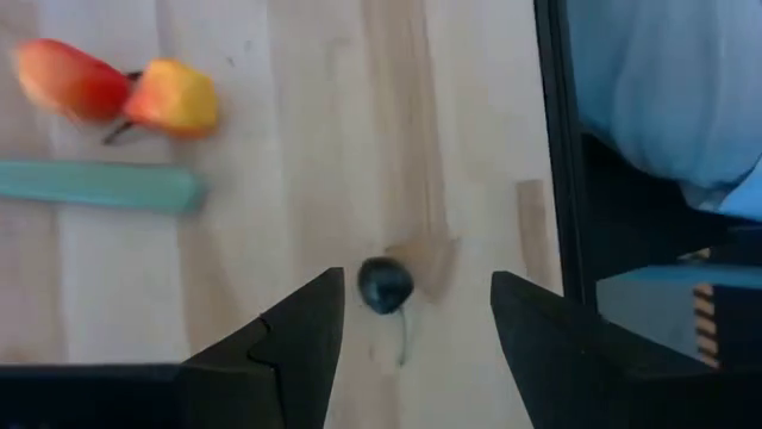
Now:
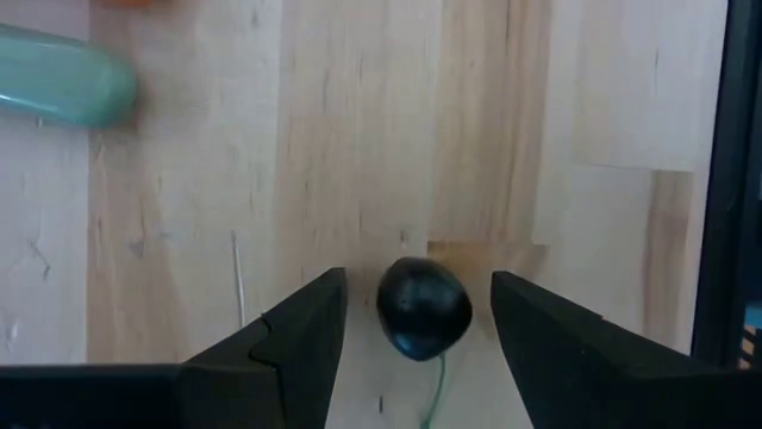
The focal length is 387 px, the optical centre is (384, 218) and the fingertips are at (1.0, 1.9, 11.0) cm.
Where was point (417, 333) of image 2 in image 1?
[382, 299]
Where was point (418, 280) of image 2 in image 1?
[379, 269]
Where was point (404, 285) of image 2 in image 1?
[371, 273]
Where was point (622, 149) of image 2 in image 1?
[493, 172]
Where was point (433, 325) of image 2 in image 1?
[391, 294]
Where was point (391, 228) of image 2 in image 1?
[361, 242]
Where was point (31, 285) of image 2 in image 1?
[149, 305]
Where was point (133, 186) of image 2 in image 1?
[204, 240]
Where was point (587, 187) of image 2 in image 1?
[477, 199]
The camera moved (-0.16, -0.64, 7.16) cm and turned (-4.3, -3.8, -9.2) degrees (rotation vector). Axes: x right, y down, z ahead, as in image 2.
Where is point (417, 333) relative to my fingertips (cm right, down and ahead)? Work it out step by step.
Same point in image 1: (382, 299)
Lens distortion: small
Corrected for the turn = (382, 299) rotated by (4.3, 3.8, 9.2) degrees = (397, 270)
Disparity in y = 270 − 333 = -63 px
Pixels from centre = 270 − 218 = 52 px
Depth = (focal length × move down − pixels from centre × move ahead) / disparity = (387 × (-0.64) − 52 × 7.16) / (-63) = (-247.68 − 372.32) / (-63) = -620 / (-63) = 9.8 cm
Right of the camera = (x − centre x) × depth / focal length = (417 − 384) × 9.8 / 387 = 0.8 cm
Down from the camera = (y − centre y) × depth / focal length = (333 − 218) × 9.8 / 387 = 2.9 cm
From the fingertips = (right, down, depth) − fingertips = (0.8, 2.9, 9.8) − (1.0, 1.9, 11.0) = (-0.2, 1.0, -1.2) cm
Between the fingers? yes
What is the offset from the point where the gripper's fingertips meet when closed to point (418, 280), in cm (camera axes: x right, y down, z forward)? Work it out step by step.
Same point in image 1: (379, 269)
Lens distortion: small
Corrected for the turn = (379, 269) rotated by (4.3, 3.8, 9.2) degrees = (399, 240)
Disparity in y = 240 − 280 = -40 px
Pixels from centre = 240 − 218 = 22 px
Depth = (focal length × move down − pixels from centre × move ahead) / disparity = (387 × (-0.64) − 22 × 7.16) / (-40) = (-247.68 − 157.52) / (-40) = -405.2 / (-40) = 10.1 cm
Right of the camera = (x − centre x) × depth / focal length = (418 − 384) × 10.1 / 387 = 0.9 cm
Down from the camera = (y − centre y) × depth / focal length = (280 − 218) × 10.1 / 387 = 1.6 cm
From the fingertips = (right, down, depth) − fingertips = (0.9, 1.6, 10.1) − (1.0, 1.9, 11.0) = (-0.1, -0.3, -0.9) cm
Between the fingers? yes
